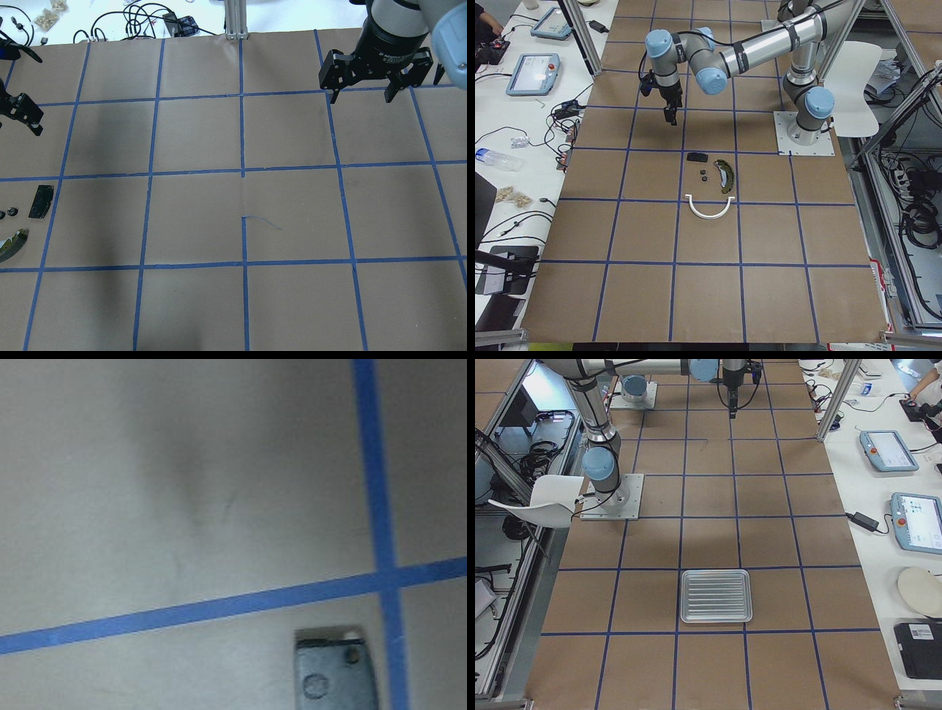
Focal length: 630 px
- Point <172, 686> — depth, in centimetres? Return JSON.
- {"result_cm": 33.6}
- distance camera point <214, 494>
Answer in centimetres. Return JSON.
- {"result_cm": 31.5}
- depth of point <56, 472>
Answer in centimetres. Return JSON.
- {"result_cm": 31.3}
